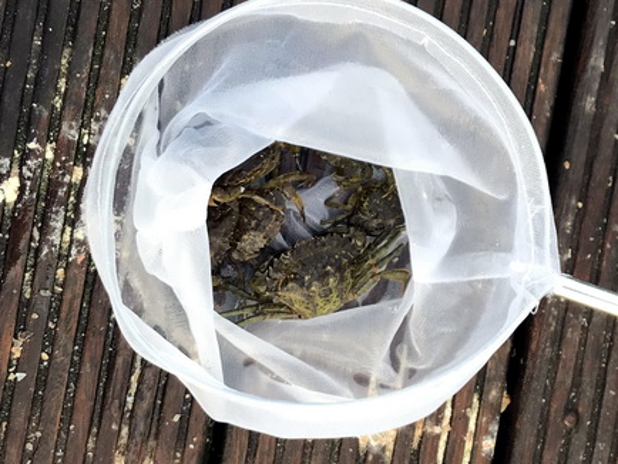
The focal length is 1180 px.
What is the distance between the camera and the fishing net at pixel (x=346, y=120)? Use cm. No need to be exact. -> 50 centimetres
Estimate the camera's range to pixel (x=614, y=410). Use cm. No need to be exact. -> 53 centimetres
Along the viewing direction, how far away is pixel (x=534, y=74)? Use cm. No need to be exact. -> 52 centimetres
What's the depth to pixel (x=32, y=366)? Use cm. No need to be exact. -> 50 centimetres
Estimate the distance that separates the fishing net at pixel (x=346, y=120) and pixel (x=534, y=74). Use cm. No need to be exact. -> 9 centimetres
